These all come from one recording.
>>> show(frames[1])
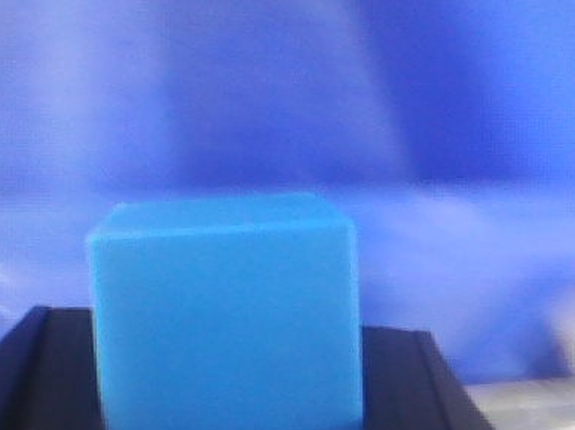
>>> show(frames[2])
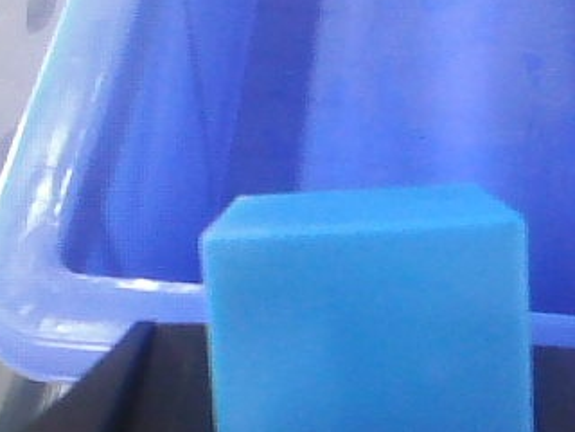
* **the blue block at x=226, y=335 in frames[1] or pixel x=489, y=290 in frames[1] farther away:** Pixel x=489, y=290 in frames[1]
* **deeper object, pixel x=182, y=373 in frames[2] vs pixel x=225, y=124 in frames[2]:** Pixel x=225, y=124 in frames[2]
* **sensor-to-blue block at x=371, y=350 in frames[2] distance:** 0.09 meters
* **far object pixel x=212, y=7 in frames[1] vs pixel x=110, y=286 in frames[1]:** Pixel x=212, y=7 in frames[1]
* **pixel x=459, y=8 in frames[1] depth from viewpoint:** 0.39 meters
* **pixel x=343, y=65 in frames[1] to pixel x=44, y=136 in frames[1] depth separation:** 0.08 meters
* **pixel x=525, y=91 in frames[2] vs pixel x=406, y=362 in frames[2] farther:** Pixel x=525, y=91 in frames[2]
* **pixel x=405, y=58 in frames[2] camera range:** 0.44 meters
